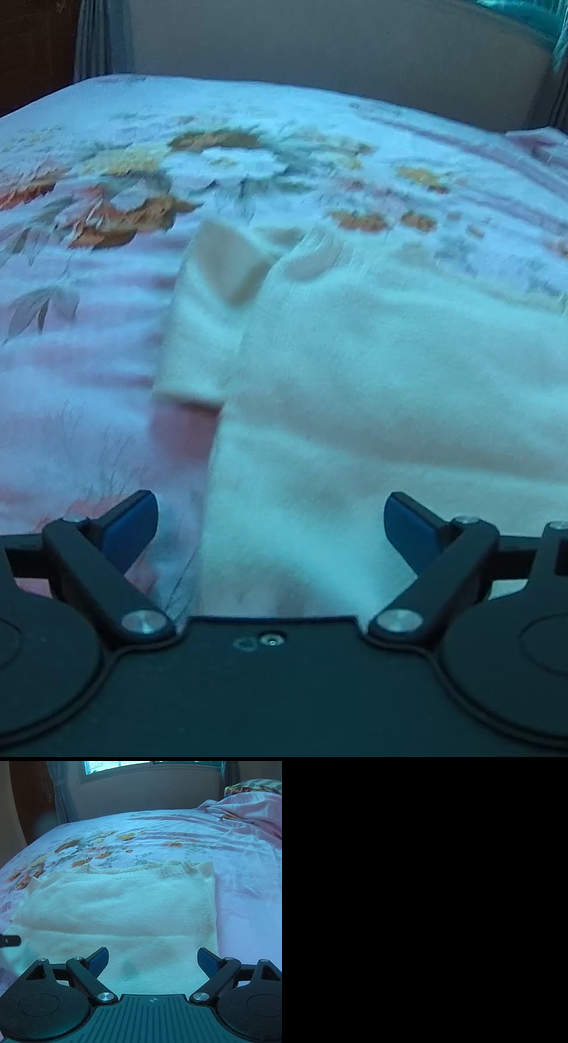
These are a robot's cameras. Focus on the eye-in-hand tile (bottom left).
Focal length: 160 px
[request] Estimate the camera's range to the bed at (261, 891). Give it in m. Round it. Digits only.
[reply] 0.25
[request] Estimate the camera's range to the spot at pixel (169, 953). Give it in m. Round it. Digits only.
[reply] 0.19
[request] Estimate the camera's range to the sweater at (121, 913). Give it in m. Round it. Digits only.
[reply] 0.24
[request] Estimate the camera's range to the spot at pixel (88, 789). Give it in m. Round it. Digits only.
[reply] 1.50
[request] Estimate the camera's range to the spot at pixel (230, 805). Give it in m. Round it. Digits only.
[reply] 0.58
